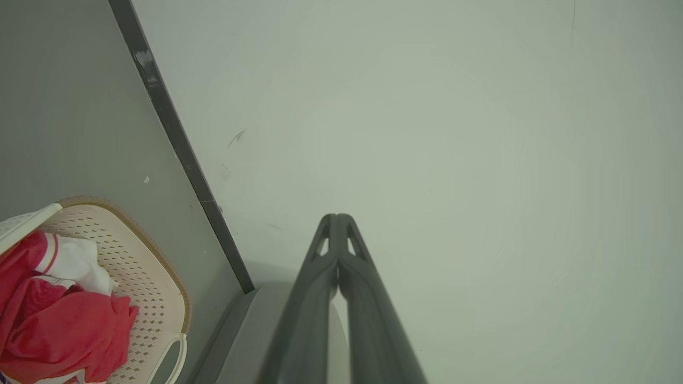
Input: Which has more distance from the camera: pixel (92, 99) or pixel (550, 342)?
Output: pixel (550, 342)
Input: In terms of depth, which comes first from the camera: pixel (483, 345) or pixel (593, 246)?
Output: pixel (593, 246)
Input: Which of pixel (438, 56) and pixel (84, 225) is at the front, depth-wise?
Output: pixel (84, 225)
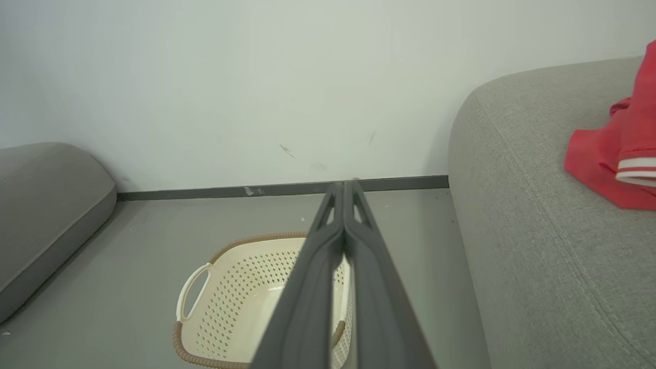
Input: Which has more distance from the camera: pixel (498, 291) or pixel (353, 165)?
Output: pixel (353, 165)
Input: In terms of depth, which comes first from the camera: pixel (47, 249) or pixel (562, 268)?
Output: pixel (562, 268)
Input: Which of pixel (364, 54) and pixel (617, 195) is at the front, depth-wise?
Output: pixel (617, 195)
